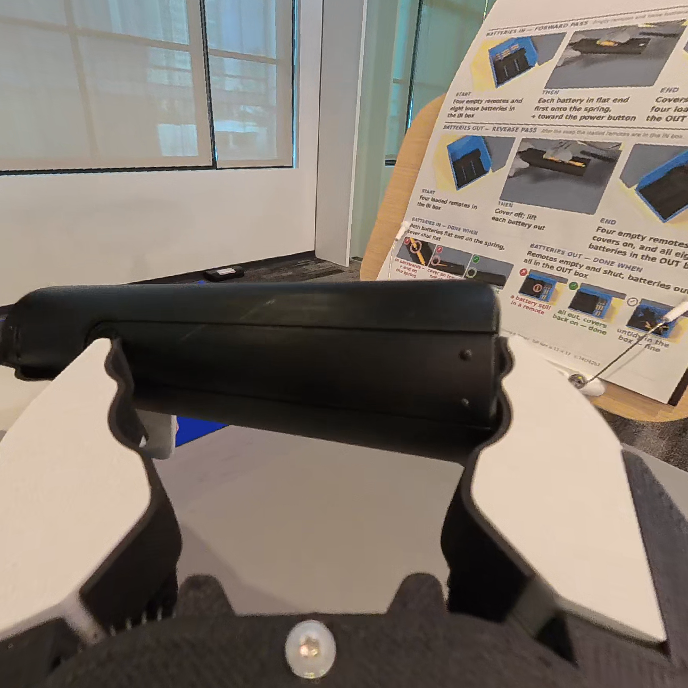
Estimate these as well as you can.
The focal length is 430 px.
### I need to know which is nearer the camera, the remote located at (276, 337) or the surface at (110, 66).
The remote located at (276, 337).

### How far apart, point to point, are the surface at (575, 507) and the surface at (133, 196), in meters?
3.11 m.

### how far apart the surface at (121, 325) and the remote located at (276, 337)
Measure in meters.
0.06 m.

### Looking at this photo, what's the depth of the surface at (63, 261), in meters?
2.51 m.

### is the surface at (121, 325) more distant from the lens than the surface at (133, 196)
Nope.

